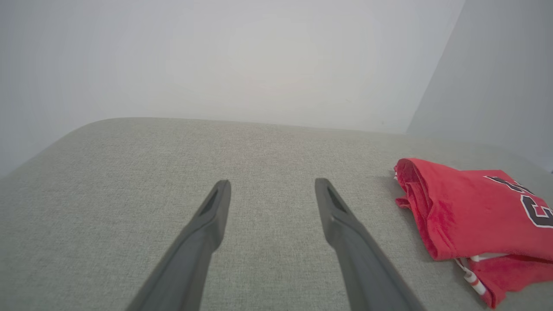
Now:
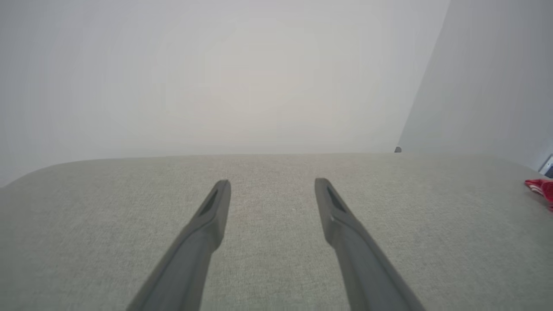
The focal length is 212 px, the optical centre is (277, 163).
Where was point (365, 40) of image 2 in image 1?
[383, 30]
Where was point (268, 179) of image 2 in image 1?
[285, 139]
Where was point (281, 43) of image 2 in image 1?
[305, 28]
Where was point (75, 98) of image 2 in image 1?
[127, 66]
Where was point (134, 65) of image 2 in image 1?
[178, 40]
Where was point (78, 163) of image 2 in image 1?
[132, 117]
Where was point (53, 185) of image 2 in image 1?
[117, 129]
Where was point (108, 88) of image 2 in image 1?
[154, 59]
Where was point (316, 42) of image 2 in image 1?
[337, 29]
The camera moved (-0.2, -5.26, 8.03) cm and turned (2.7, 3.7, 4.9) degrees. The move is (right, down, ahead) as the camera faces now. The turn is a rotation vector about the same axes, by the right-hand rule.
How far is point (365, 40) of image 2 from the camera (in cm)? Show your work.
Same point in image 1: (383, 30)
Lens distortion: small
With the camera's turn undone = (383, 30) rotated by (-2.7, -3.7, -4.9) degrees = (353, 39)
Disparity in x = 353 - 365 = -12 px
Pixels from centre = 353 - 277 = 76 px
Depth = (focal length * move right - pixels from centre * move ahead) / disparity = (212 * (-0.2) - 76 * 8.03) / (-12) = (-42.4 - 610.28) / (-12) = -652.68 / (-12) = 54.4 cm
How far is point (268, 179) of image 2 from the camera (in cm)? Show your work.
Same point in image 1: (285, 139)
Lens distortion: small
With the camera's turn undone = (285, 139) rotated by (-2.7, -3.7, -4.9) degrees = (270, 149)
Disparity in y = 149 - 179 = -30 px
Pixels from centre = 149 - 163 = -14 px
Depth = (focal length * move down - pixels from centre * move ahead) / disparity = (212 * (-5.26) - (-14) * 8.03) / (-30) = (-1115.12 - (-112.42)) / (-30) = -1002.7 / (-30) = 33.4 cm
